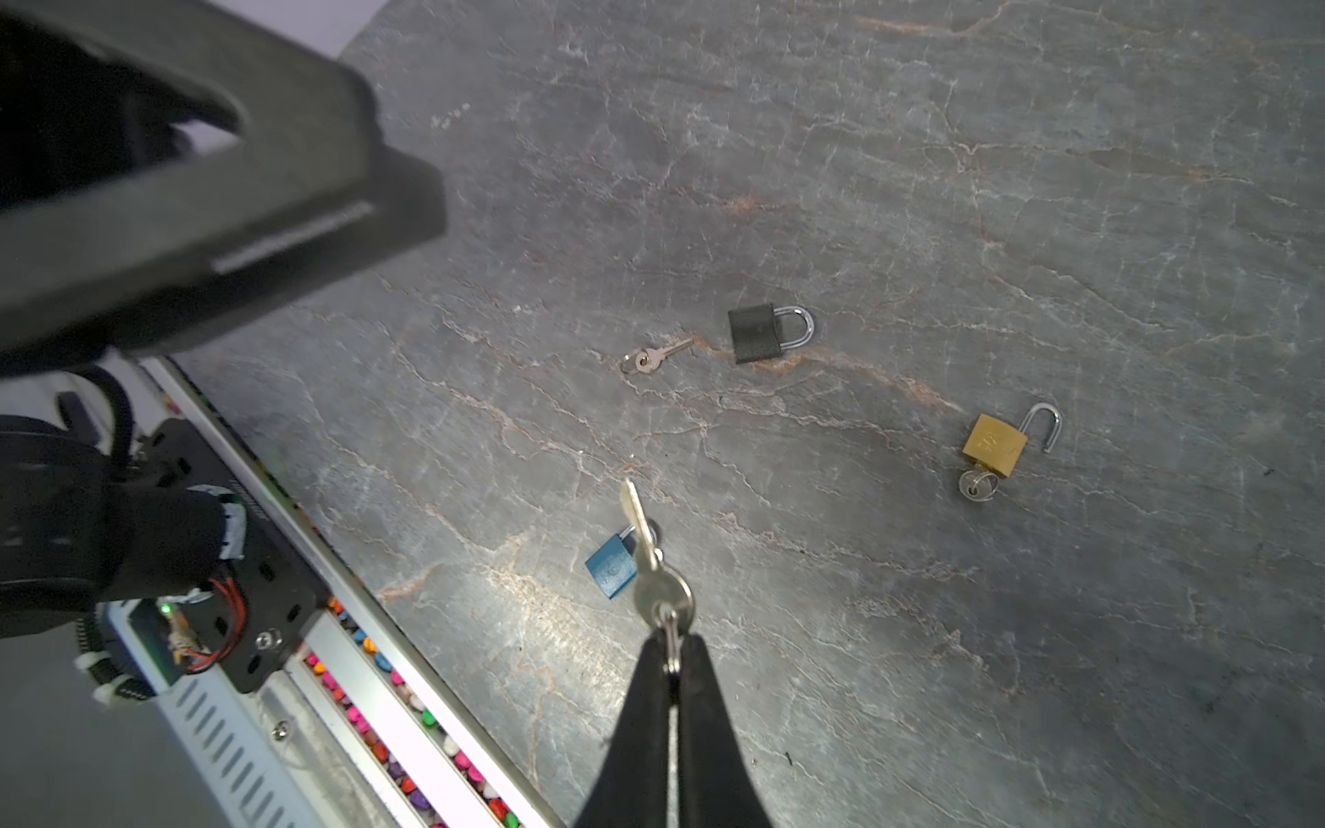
### Counting items across the picture from one side, which side, left or right, should you count from for the black padlock at pixel (756, 337) to be counted after the brass padlock at pixel (996, 444)?
Right.

### If I put my fingers on the left side of the black padlock at pixel (756, 337), from the camera's view, are they between the black padlock at pixel (756, 337) and the brass padlock at pixel (996, 444)?
No.

